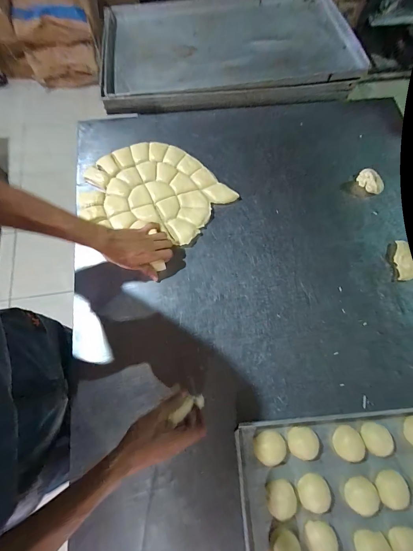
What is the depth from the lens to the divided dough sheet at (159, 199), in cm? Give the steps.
Edge pixels: (87, 167), (227, 204)
True span parallel to the image plane ~ 33.7 cm
Span in pixels = sqrt((227 - 87)**2 + (204 - 167)**2) = 145 px
Focal length ~ 270 px
Depth = focal length * true span / span in pixels = 270 * 33.7 / 145 = 62.8 cm
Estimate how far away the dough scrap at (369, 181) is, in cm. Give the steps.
Edge pixels: (359, 172), (383, 190)
True span parallel to the image plane ~ 7.4 cm
Span in pixels = sqrt((383 - 359)**2 + (190 - 172)**2) = 30 px
Depth = focal length * true span / span in pixels = 270 * 7.4 / 30 = 66.6 cm
